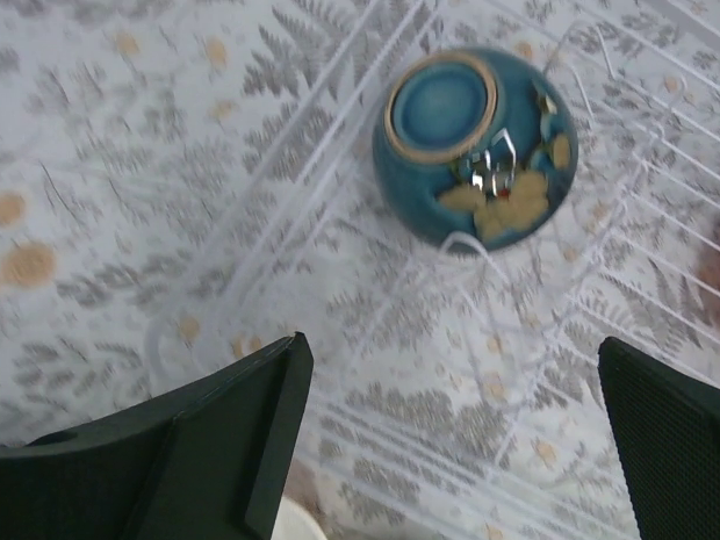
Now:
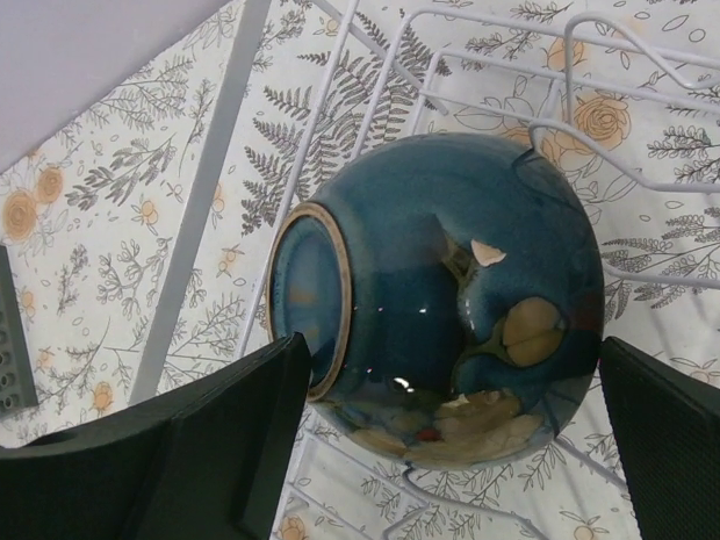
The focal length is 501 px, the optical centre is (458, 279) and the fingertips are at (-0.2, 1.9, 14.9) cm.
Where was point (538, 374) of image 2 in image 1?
[560, 171]
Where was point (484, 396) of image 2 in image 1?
[540, 176]
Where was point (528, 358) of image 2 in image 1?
[560, 160]
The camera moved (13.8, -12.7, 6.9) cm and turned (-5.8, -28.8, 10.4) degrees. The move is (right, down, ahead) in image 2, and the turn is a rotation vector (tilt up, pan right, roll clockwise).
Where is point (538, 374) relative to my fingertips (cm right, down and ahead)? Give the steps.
Same point in image 1: (560, 171)
Lens distortion: small
With the camera's turn undone = (560, 171) rotated by (5.8, 28.8, -10.4) degrees = (854, 28)
Shift in y = 28 − 374 = -346 px
Pixels from centre = 28 − 279 = -251 px
Depth = (focal length × move down − pixels from centre × move ahead) ÷ shift = (501 × (-12.7) − (-251) × 6.9) ÷ (-346) = (-6362.7 − (-1731.9)) ÷ (-346) = -4630.8 ÷ (-346) = 13.4 cm
Right of the camera = (x − centre x) × depth ÷ focal length = (538 − 458) × 13.4 ÷ 501 = 2.1 cm
Down from the camera = (y − centre y) × depth ÷ focal length = (374 − 279) × 13.4 ÷ 501 = 2.5 cm
From the fingertips = (right, down, depth) − fingertips = (2.1, 2.5, 13.4) − (-0.2, 1.9, 14.9) = (2.3, 0.6, -1.5) cm
Between the fingers? maybe
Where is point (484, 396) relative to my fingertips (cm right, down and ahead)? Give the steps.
Same point in image 1: (540, 176)
Lens distortion: small
With the camera's turn undone = (540, 176) rotated by (5.8, 28.8, -10.4) degrees = (823, 44)
Shift in y = 44 − 396 = -352 px
Pixels from centre = 44 − 279 = -235 px
Depth = (focal length × move down − pixels from centre × move ahead) ÷ shift = (501 × (-12.7) − (-235) × 6.9) ÷ (-352) = (-6362.7 − (-1621.5)) ÷ (-352) = -4741.2 ÷ (-352) = 13.5 cm
Right of the camera = (x − centre x) × depth ÷ focal length = (484 − 458) × 13.5 ÷ 501 = 0.7 cm
Down from the camera = (y − centre y) × depth ÷ focal length = (396 − 279) × 13.5 ÷ 501 = 3.2 cm
From the fingertips = (right, down, depth) − fingertips = (0.7, 3.2, 13.5) − (-0.2, 1.9, 14.9) = (0.9, 1.3, -1.4) cm
Between the fingers? yes
